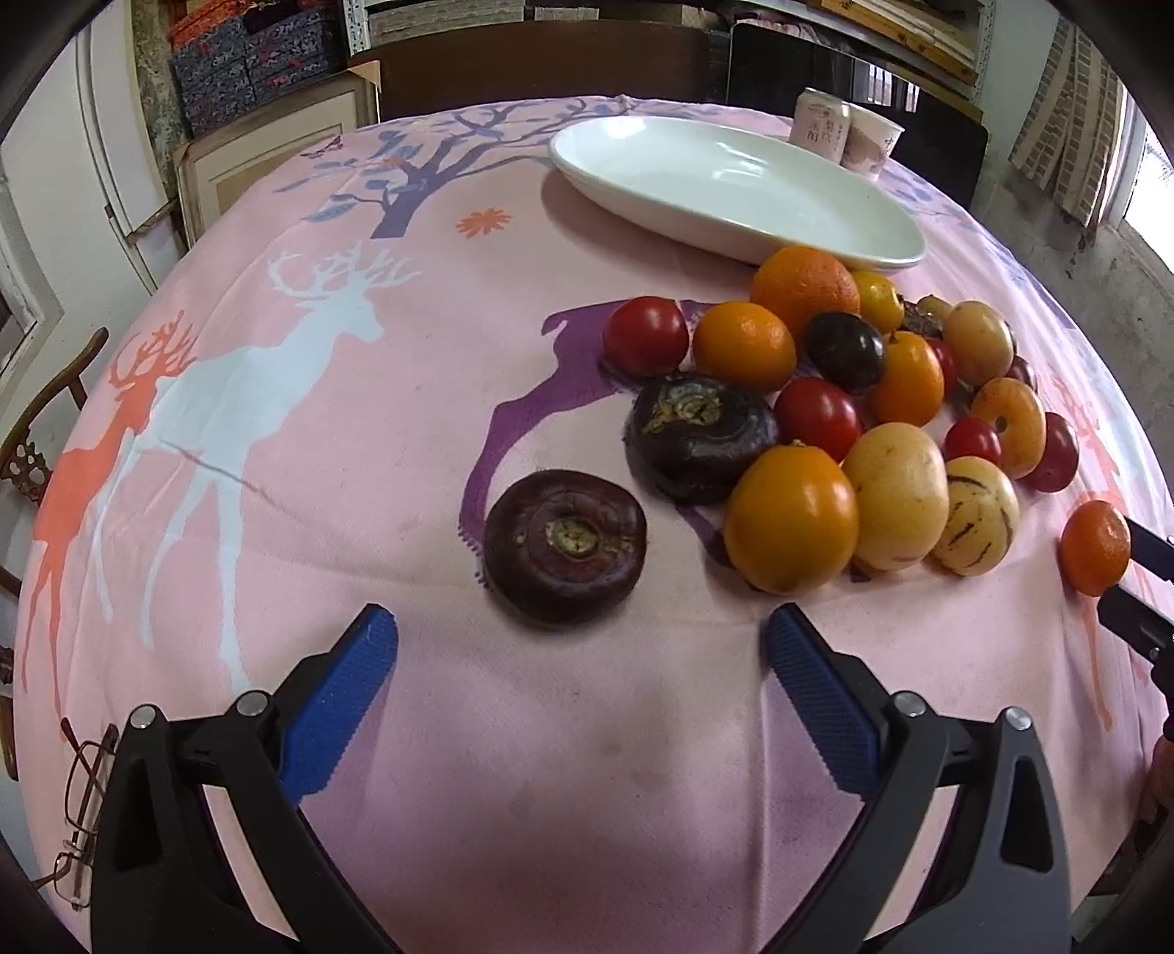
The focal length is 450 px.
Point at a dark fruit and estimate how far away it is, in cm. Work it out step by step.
Position in the image: (564, 534)
Endpoints: (484, 547), (646, 547)
Apparent size = 646 − 484 = 162 px
Actual size ≈ 3.9 cm
Distance from the camera = focal length × actual size / apparent size = 450 × 3.9 / 162 = 10.8 cm
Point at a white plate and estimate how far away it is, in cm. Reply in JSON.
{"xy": [723, 190], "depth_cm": 25.3}
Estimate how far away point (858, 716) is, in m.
0.062
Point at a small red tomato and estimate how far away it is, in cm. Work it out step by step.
Position in the image: (646, 332)
Endpoints: (602, 337), (689, 337)
Apparent size = 689 − 602 = 87 px
Actual size ≈ 3.0 cm
Distance from the camera = focal length × actual size / apparent size = 450 × 3.0 / 87 = 15.5 cm
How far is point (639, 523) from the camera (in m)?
0.111
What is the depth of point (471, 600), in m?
0.114
